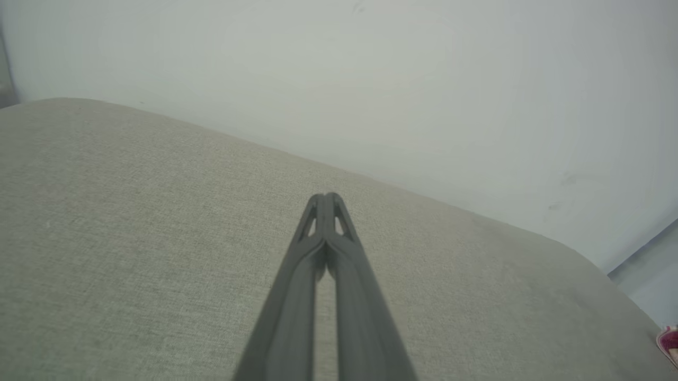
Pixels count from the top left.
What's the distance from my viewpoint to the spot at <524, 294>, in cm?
32.8 cm.
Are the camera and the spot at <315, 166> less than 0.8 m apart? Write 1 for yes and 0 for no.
1
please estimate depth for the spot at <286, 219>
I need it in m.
0.287 m.
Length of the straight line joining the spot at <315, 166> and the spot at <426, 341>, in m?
0.278 m.
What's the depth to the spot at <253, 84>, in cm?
54.6 cm.
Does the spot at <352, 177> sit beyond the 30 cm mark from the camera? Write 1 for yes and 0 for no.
1
